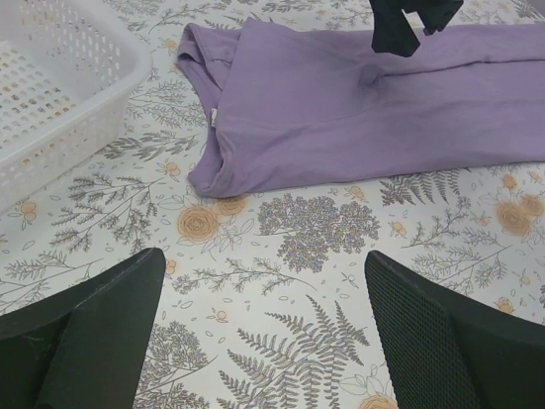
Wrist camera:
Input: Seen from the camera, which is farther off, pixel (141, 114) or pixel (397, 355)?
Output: pixel (141, 114)
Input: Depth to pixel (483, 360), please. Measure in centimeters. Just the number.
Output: 6.8
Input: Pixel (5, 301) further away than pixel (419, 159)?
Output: No
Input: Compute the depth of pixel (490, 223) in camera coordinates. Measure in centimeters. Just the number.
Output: 44.9
